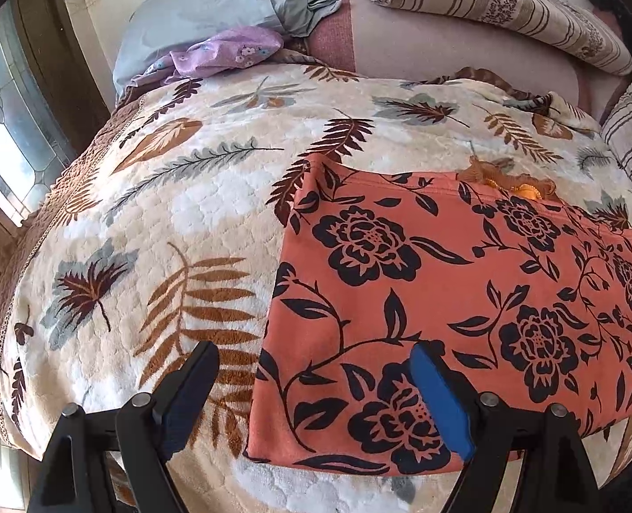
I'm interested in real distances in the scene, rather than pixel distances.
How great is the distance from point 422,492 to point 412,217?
20.7cm

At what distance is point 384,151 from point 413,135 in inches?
2.30

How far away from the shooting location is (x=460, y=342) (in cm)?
14.9

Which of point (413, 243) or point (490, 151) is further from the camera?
point (490, 151)

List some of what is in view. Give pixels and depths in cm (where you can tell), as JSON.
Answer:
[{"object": "leaf-print blanket", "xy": [158, 213], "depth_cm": 26.5}, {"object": "grey-blue pillow", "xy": [207, 13]}, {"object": "purple floral cloth", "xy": [225, 53], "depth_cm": 39.8}]

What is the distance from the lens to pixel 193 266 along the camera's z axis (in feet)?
0.712

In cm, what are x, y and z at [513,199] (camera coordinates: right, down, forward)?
(20.7, -6.3, 22.9)

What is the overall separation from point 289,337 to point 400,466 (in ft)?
0.326

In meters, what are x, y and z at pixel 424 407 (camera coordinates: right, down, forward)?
(0.062, 0.084, 0.129)

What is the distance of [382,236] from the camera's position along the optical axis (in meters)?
0.200

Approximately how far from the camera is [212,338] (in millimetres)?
179

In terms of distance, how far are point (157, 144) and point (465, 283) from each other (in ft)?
1.505

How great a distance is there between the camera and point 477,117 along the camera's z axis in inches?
14.22

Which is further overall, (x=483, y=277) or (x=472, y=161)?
(x=472, y=161)

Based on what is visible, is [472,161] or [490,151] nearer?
[472,161]

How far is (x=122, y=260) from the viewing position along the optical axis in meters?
0.230

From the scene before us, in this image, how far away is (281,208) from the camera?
258 mm

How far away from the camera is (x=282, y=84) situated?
441mm
